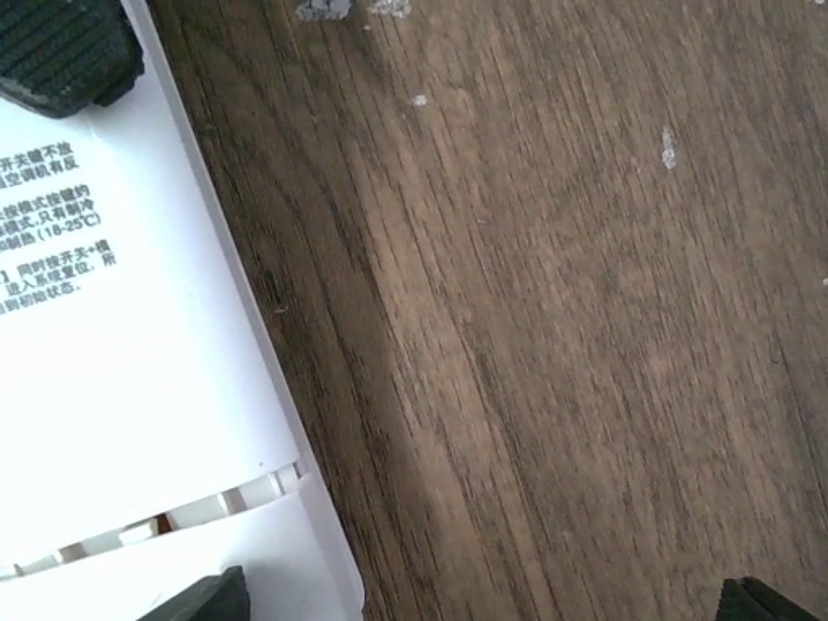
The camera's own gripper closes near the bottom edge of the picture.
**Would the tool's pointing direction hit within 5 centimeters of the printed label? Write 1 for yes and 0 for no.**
0

